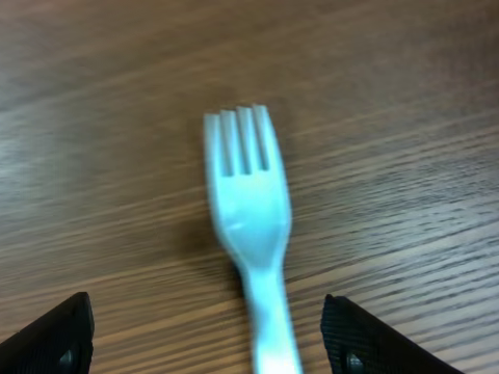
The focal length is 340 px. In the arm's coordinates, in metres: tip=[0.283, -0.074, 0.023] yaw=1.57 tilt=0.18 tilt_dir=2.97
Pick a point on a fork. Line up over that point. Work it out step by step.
Fork: pixel (247, 191)
Spot straight below the gripper: (213, 252)
Error right in the image ≈ 0.011 m
Error up in the image ≈ 0.026 m
Image right, in the arm's axes = (cos(yaw), sin(yaw)) = (cos(1.57), sin(1.57)) = (0.001, 1.000)
Image up, in the arm's axes = (-sin(yaw), cos(yaw)) = (-1.000, 0.001)
Move = error right × image right + error up × image up = 0.011 × (0.001, 1.000) + 0.026 × (-1.000, 0.001) = (-0.026, 0.011) m
New position = tip + move = (0.283, -0.074) + (-0.026, 0.011) = (0.257, -0.063) m
Length of the move = √((-0.026)² + 0.011²) = 0.028 m
Lined up to begin with (within 0.02 m)? 0.028 ≥ 0.02, so no
